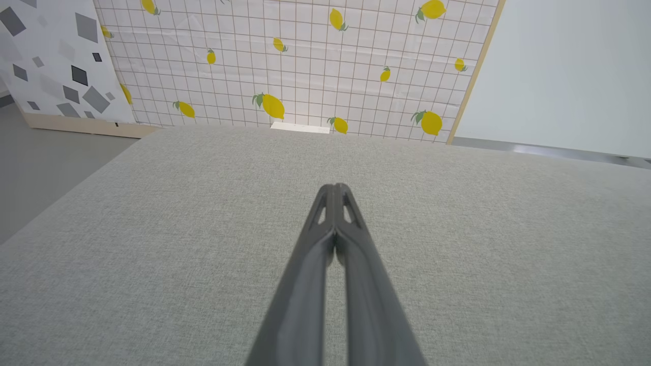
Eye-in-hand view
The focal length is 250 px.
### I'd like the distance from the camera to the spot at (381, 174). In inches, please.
Looks like 13.2 in.

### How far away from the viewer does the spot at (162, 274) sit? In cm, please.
Roughly 20.4 cm from the viewpoint.

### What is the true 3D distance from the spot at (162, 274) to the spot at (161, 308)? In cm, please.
I'd say 3.0 cm.

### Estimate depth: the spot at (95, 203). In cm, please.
Somewhere near 27.6 cm.

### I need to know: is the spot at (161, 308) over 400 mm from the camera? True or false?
false

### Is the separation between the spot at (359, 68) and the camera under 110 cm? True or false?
true

